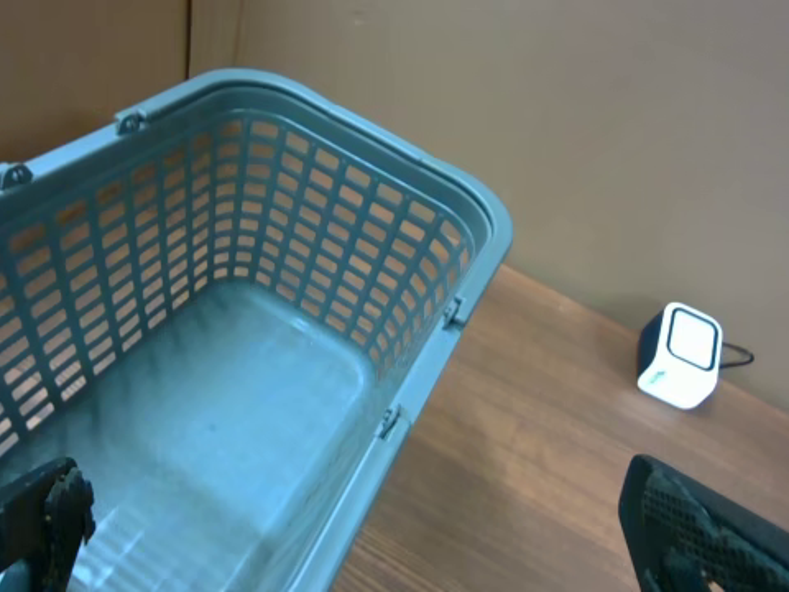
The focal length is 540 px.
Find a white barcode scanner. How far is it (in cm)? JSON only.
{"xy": [681, 336], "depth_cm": 74.6}
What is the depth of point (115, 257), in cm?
45.7
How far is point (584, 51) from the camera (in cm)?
66.0
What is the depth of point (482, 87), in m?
0.737
